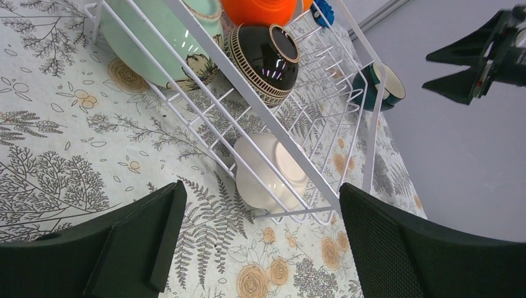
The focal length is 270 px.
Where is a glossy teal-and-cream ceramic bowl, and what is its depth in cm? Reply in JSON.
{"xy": [139, 59], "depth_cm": 22.4}
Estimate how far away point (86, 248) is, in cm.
6.7
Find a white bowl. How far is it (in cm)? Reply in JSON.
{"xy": [254, 194], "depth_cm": 26.1}
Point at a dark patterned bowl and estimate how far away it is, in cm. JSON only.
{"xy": [262, 51], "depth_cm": 29.6}
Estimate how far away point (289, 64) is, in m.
0.31
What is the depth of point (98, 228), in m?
0.08
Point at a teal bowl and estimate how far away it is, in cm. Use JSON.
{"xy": [395, 90], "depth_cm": 60.8}
